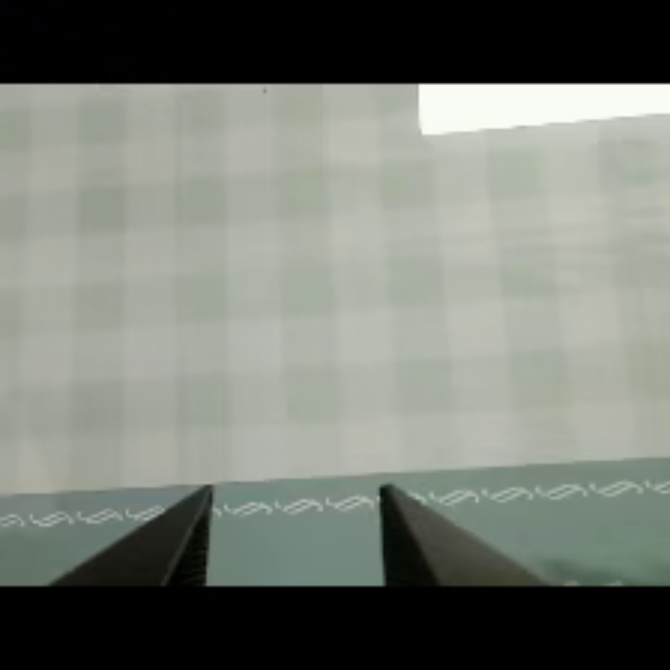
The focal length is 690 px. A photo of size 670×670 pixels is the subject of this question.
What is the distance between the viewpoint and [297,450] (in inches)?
19.01

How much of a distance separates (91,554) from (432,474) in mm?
243

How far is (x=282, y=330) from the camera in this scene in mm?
502

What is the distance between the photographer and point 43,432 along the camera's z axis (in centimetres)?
50.1

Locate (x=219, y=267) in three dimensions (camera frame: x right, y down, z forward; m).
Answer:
(-0.053, -0.079, 0.515)

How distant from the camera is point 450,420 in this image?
0.478m

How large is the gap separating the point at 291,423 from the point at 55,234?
0.236 meters

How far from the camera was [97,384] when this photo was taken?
0.506m

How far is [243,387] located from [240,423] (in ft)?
0.086

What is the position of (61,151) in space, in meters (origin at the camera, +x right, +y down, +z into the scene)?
(-0.182, -0.175, 0.544)

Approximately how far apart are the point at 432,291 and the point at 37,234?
30.5 cm

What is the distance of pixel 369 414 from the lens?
0.484m

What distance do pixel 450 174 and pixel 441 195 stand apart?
18 mm

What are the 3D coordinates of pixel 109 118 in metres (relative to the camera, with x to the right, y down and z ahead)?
(-0.144, -0.202, 0.546)

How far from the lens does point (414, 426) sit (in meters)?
0.479

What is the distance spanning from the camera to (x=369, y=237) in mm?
509

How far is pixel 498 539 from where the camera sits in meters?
0.456

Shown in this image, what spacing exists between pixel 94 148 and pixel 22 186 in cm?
6.4
